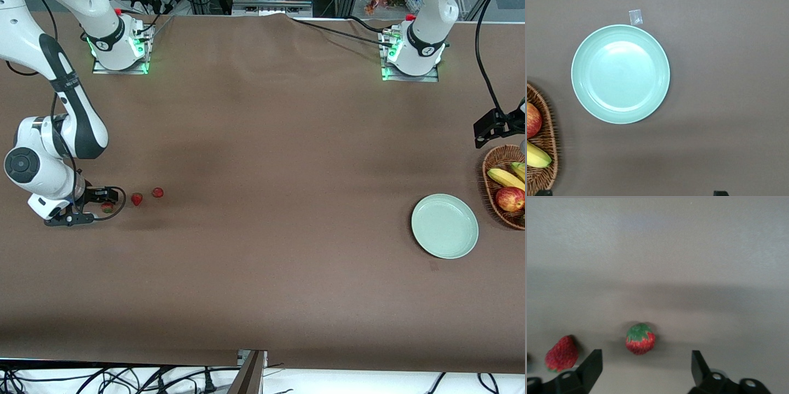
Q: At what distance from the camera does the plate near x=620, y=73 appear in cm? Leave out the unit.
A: 55.4
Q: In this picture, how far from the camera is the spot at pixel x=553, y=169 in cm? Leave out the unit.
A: 56.3
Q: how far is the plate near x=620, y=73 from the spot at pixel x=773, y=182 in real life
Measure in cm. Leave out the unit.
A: 39.6
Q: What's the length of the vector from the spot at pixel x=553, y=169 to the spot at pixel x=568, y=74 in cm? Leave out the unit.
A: 20.0
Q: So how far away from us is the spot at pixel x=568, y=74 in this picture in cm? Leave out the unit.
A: 56.5
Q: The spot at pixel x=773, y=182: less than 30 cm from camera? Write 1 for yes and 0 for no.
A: 0
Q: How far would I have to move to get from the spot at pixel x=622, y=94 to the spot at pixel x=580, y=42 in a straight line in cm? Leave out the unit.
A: 13.7
